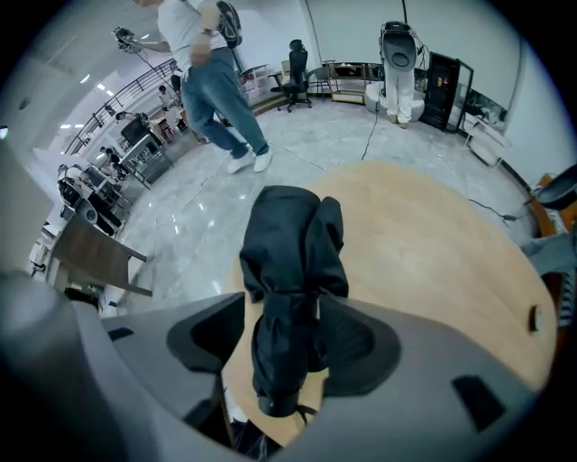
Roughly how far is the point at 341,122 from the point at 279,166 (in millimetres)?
1082

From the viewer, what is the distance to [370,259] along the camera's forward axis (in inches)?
6.21

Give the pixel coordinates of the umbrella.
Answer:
[288,263]

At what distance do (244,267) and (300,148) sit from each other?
131.2 centimetres

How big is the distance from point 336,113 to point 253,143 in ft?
4.809

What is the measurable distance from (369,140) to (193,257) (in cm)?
175.2

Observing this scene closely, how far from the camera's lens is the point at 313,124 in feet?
4.587

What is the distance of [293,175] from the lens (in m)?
0.966

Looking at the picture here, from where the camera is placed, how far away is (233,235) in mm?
821

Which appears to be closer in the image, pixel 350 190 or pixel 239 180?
pixel 350 190

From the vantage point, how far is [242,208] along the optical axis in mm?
918

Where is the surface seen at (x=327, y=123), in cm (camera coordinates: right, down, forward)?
(56.2, -129.6, 133.7)

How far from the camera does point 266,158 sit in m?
1.101

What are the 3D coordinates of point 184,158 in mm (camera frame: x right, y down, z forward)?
(-1788, -1355, 2045)

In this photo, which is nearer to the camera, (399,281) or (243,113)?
(399,281)

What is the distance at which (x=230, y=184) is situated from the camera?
1112mm

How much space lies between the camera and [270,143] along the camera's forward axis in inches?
52.66

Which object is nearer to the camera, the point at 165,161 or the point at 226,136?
the point at 226,136
